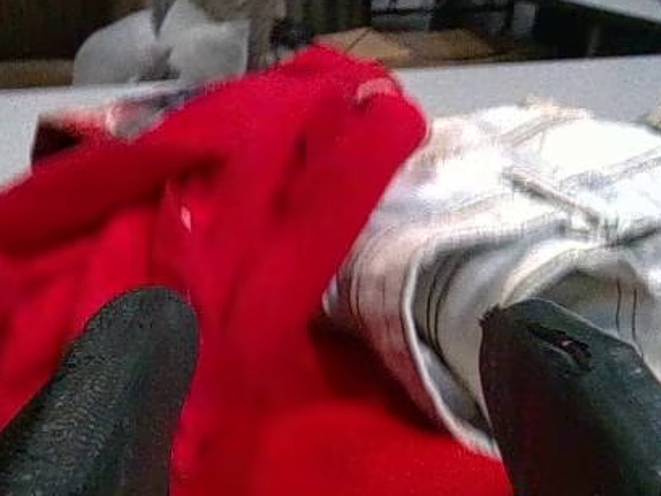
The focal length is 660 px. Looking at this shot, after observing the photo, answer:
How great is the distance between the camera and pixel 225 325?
8.11 inches

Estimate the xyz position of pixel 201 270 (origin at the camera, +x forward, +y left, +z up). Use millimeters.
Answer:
(208, 42, -8)

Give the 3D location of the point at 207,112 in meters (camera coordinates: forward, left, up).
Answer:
(0.263, 0.050, 0.054)

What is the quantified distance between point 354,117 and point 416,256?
0.076 metres

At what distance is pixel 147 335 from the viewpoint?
8.0cm

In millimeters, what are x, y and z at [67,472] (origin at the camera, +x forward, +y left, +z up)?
(58, 24, -21)

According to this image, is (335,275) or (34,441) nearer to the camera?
(34,441)

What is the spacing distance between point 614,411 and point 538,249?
156 mm

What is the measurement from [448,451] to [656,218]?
0.473 feet

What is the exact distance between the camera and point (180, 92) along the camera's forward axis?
0.303 m

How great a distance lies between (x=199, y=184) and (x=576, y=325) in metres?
0.176

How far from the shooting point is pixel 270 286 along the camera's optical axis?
217 millimetres

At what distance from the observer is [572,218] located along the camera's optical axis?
9.63 inches

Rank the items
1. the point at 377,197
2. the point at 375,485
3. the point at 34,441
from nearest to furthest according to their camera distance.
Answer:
the point at 34,441, the point at 375,485, the point at 377,197

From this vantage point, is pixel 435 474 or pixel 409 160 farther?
pixel 409 160

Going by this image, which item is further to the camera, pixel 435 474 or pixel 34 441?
pixel 435 474

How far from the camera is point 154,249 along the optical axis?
0.210 metres

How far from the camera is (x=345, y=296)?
0.221m

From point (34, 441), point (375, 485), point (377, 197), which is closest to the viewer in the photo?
point (34, 441)

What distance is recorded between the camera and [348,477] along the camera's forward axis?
0.587 feet

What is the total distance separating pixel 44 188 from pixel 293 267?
100 mm

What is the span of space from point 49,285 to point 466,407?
0.135 meters

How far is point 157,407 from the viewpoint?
0.254 feet
